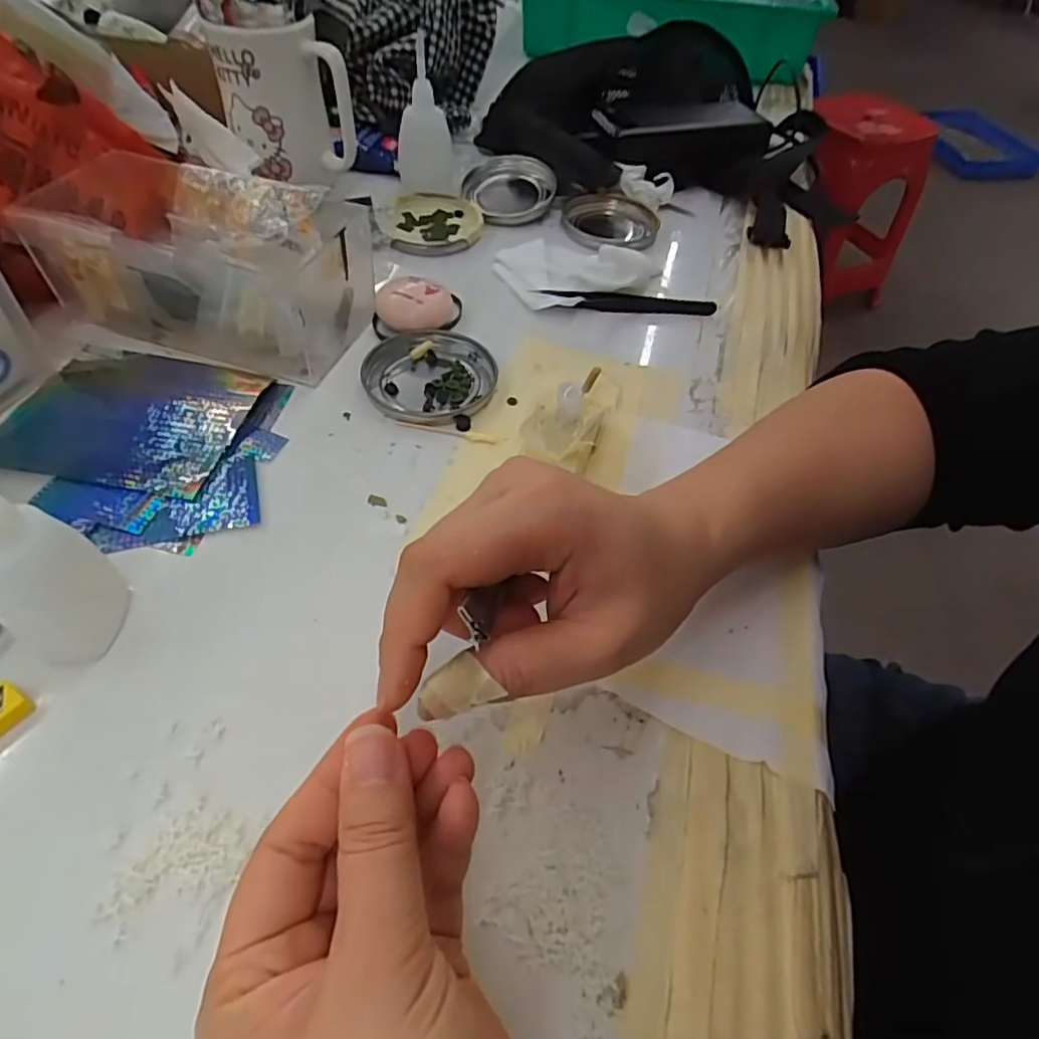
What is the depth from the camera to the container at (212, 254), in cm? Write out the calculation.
Edge pixels: (6, 223), (373, 293)
True size parallel to the image plane ≈ 22.8 cm
Apparent size = √((373 - 6)² + (293 - 223)²) = 374 px
Focal length ≈ 630 px
Depth = focal length × true size / apparent size = 630 × 22.8 / 374 = 38.4 cm
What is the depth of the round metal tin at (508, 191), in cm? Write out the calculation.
Edge pixels: (461, 191), (556, 191)
True size parallel to the image plane ≈ 7.9 cm
Apparent size = 556 - 461 = 95 px
Depth = focal length × true size / apparent size = 630 × 7.9 / 95 = 52.4 cm
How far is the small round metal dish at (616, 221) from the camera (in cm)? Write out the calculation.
Edge pixels: (561, 217), (660, 224)
True size parallel to the image plane ≈ 8.1 cm
Apparent size = √((660 - 561)² + (224 - 217)²) = 99 px
Depth = focal length × true size / apparent size = 630 × 8.1 / 99 = 51.5 cm
